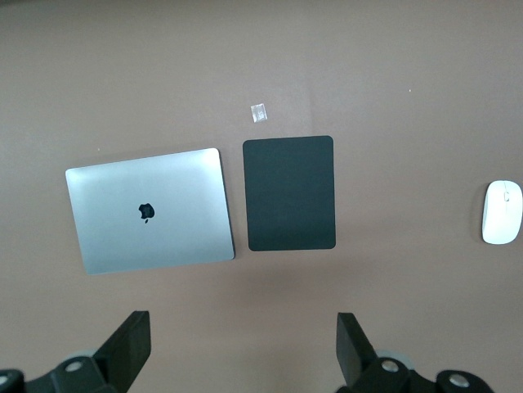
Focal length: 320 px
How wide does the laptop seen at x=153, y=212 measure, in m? Just about 0.210 meters.
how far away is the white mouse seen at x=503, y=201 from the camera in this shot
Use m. About 0.542 meters from the camera.
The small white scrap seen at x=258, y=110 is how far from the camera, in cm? I'd estimate 57.4 centimeters.
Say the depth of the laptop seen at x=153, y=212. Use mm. The laptop seen at x=153, y=212 sits about 603 millimeters away.
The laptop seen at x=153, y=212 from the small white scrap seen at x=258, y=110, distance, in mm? 276 millimeters
